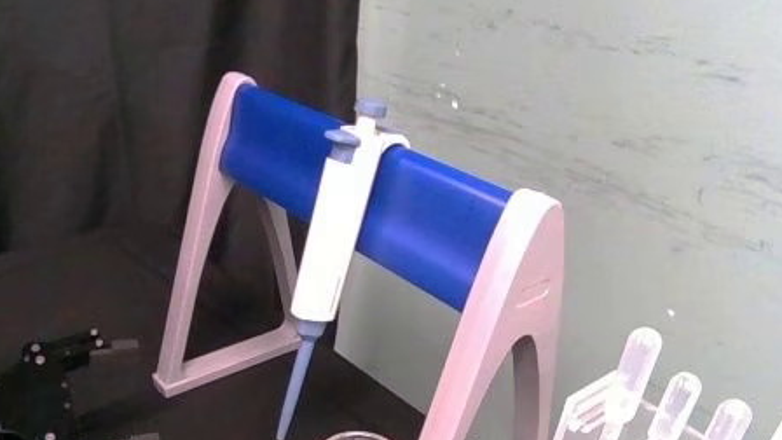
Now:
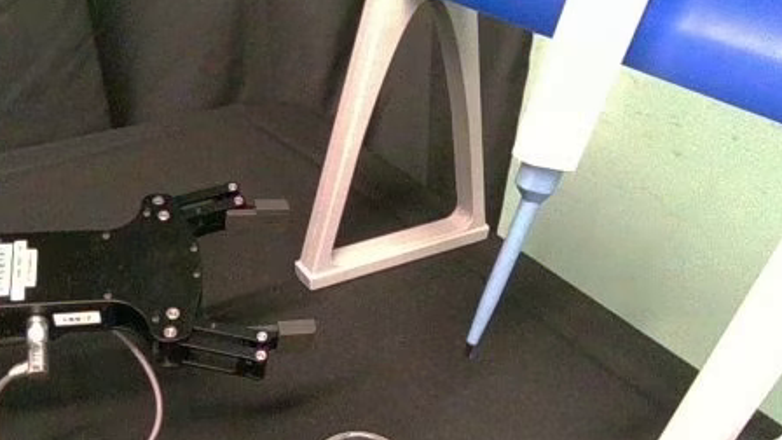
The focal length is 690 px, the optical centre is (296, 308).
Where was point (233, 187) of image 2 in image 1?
[94, 332]
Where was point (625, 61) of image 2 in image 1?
[357, 249]
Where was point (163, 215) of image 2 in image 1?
[39, 360]
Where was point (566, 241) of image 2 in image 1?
[393, 328]
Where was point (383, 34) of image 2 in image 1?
[207, 205]
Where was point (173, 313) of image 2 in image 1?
[50, 437]
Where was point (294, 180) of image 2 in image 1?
[154, 299]
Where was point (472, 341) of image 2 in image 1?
[280, 438]
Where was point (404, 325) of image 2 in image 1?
[240, 422]
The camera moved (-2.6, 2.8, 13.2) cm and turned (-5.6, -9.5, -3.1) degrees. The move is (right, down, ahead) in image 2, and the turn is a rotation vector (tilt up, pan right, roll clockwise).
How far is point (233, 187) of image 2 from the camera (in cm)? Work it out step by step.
Match in image 1: (94, 332)
Lens distortion: small
With the camera's turn undone = (94, 332) rotated by (5.6, 9.5, 3.1) degrees = (214, 257)
Shift in y = 257 − 187 = 70 px
Pixels from centre = 257 − 308 = -51 px
Depth = (focal length × move down − pixels from centre × move ahead) ÷ shift = (690 × 2.8 − (-51) × 13.2) ÷ 70 = (1932 − (-673.2)) ÷ 70 = 2605.2 ÷ 70 = 37.2 cm
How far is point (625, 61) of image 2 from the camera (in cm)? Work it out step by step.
Match in image 1: (357, 249)
Lens distortion: small
With the camera's turn undone = (357, 249) rotated by (5.6, 9.5, 3.1) degrees = (482, 184)
Shift in x = 482 − 625 = -143 px
Pixels from centre = 482 − 296 = 186 px
Depth = (focal length × move right − pixels from centre × move ahead) ÷ shift = (690 × (-2.6) − 186 × 13.2) ÷ (-143) = (-1794 − 2455.2) ÷ (-143) = -4249.2 ÷ (-143) = 29.7 cm
